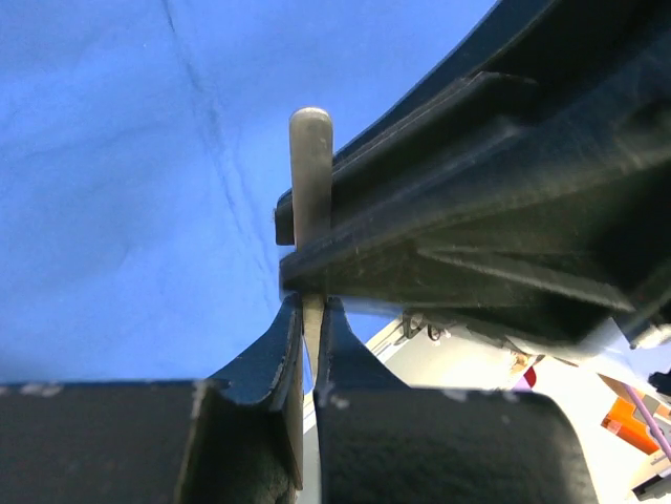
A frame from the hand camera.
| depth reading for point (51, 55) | 223 millimeters. |
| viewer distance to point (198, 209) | 317 millimeters. |
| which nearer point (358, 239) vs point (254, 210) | Point (358, 239). |
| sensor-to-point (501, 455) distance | 30 millimeters. |
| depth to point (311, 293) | 112 millimeters. |
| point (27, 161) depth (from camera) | 234 millimeters. |
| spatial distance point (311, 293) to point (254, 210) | 253 millimeters. |
